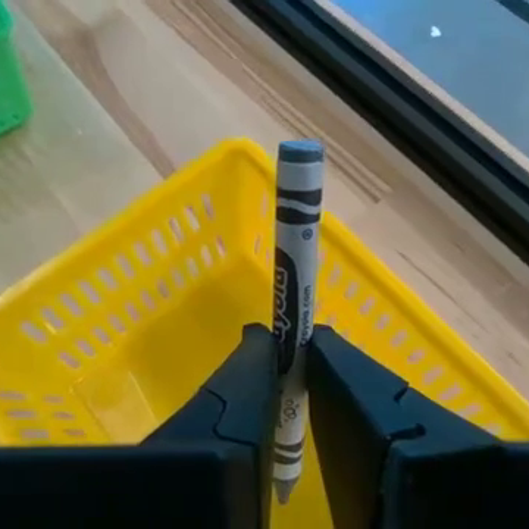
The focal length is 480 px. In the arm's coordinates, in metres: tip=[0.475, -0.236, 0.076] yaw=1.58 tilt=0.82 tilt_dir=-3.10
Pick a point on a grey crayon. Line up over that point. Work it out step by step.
Grey crayon: pixel (290, 250)
Going straight down, the gripper lands at: (297, 345)
Offset right in the image ~ -0.002 m
Offset up in the image ~ 0.010 m
Image right, in the arm's axes = (cos(yaw), sin(yaw)) = (cos(1.58), sin(1.58)) = (-0.009, 1.000)
Image up, in the arm's axes = (-sin(yaw), cos(yaw)) = (-1.000, -0.009)
Move = offset right * image right + offset up * image up = -0.002 * (-0.009, 1.000) + 0.010 * (-1.000, -0.009) = (-0.010, -0.002) m
New position = tip + move = (0.475, -0.236) + (-0.010, -0.002) = (0.465, -0.238) m
Length of the move = sqrt((-0.010)**2 + (-0.002)**2) = 0.010 m
Lined up to begin with (within 0.02 m)? 0.010 < 0.02, so yes
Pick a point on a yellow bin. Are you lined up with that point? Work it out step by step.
Yellow bin: pixel (110, 324)
Going straight down, the gripper lands at: (297, 345)
Offset right in the image ~ -0.064 m
Offset up in the image ~ 0.026 m
Image right, in the arm's axes = (cos(yaw), sin(yaw)) = (cos(1.58), sin(1.58)) = (-0.009, 1.000)
Image up, in the arm's axes = (-sin(yaw), cos(yaw)) = (-1.000, -0.009)
Move = offset right * image right + offset up * image up = -0.064 * (-0.009, 1.000) + 0.026 * (-1.000, -0.009) = (-0.025, -0.064) m
New position = tip + move = (0.475, -0.236) + (-0.025, -0.064) = (0.450, -0.300) m
Length of the move = sqrt((-0.025)**2 + (-0.064)**2) = 0.069 m
Lined up (within 0.02 m)? 0.069 >= 0.02, so no
